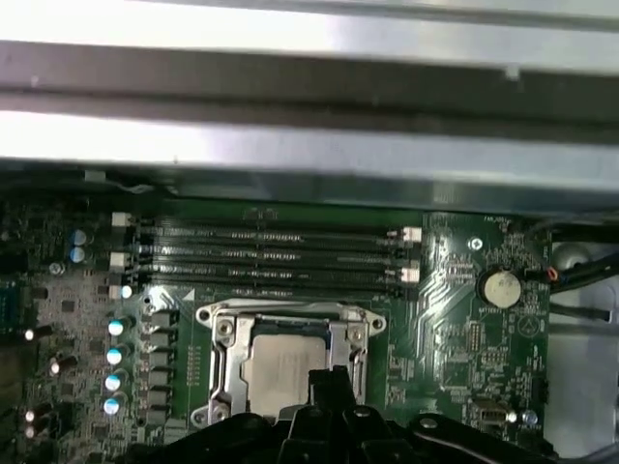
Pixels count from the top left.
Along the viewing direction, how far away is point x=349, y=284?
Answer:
20.8 cm
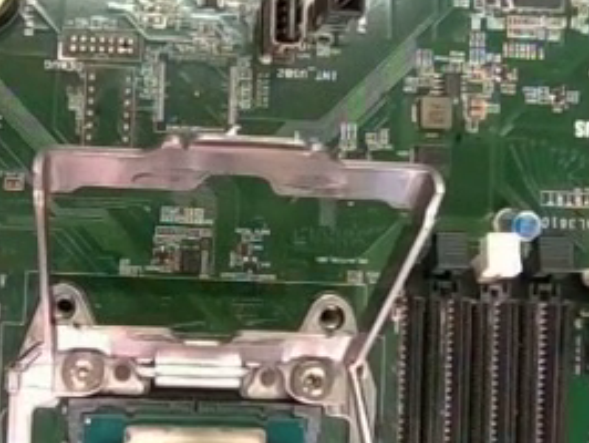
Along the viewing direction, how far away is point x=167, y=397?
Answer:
17.8 cm
